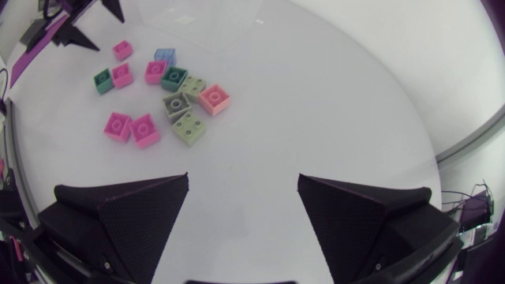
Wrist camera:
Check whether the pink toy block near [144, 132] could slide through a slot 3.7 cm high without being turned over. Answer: Yes
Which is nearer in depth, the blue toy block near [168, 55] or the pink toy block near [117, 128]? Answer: pink toy block
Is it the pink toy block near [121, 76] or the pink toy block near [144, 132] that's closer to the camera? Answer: pink toy block near [144, 132]
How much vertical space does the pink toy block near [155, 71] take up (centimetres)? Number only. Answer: 2.1
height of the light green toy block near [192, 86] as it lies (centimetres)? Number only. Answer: 2.2
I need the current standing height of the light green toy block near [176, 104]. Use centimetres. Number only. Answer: 2.1
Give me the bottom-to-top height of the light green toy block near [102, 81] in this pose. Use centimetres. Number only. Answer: 2.2
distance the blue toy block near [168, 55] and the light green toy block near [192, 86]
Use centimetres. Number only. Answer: 7.1
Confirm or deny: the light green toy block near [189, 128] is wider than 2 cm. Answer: Yes
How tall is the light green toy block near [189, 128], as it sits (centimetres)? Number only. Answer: 1.9
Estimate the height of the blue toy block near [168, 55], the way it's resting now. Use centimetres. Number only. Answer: 3.0
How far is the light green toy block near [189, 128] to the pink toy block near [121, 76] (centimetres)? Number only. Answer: 15.1
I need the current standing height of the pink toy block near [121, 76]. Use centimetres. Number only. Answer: 2.2
